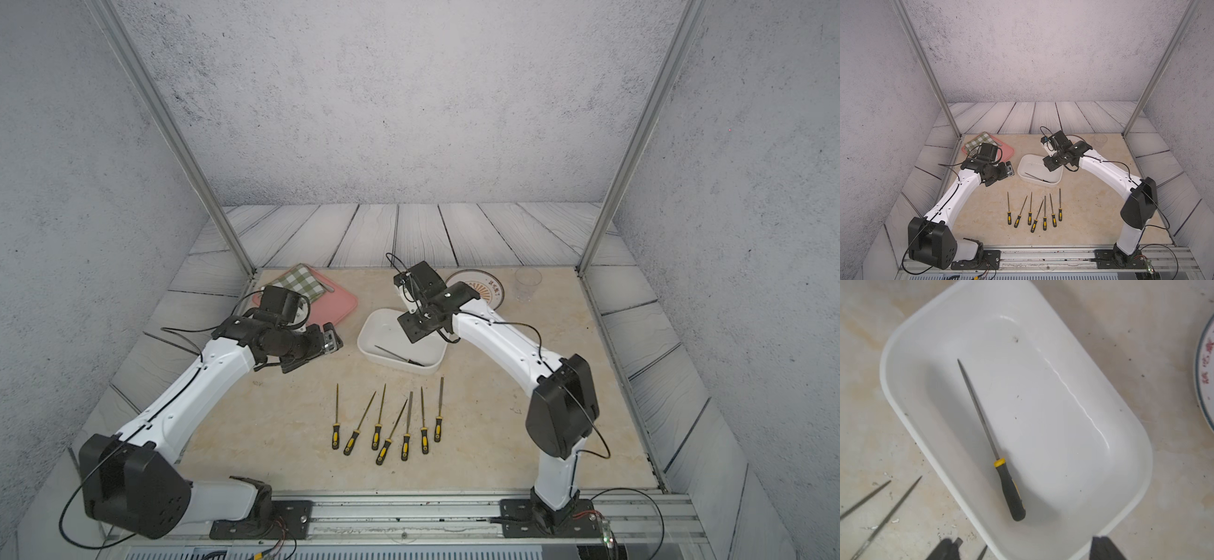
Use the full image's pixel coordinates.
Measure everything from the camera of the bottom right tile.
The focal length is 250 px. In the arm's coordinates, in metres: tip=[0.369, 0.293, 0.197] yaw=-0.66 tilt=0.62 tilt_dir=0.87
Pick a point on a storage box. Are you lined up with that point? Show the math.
Storage box: pixel (1046, 409)
Where the gripper would land if it went straight down: (1023, 471)
Gap right in the image ≈ 0.024 m
Gap up in the image ≈ 0.062 m
Image right, in the arm's axes = (cos(yaw), sin(yaw)) = (cos(-0.66), sin(-0.66)) = (0.790, -0.613)
Image up, in the arm's axes = (-sin(yaw), cos(yaw)) = (0.613, 0.790)
Move = gap right × image right + gap up × image up = 0.024 × (0.790, -0.613) + 0.062 × (0.613, 0.790) = (0.057, 0.034) m
Target = tip + move = (0.369, 0.293) + (0.057, 0.034) = (0.426, 0.327) m
Length of the move = √(0.057² + 0.034²) = 0.066 m
Lined up (within 0.02 m)? 0.066 ≥ 0.02, so no
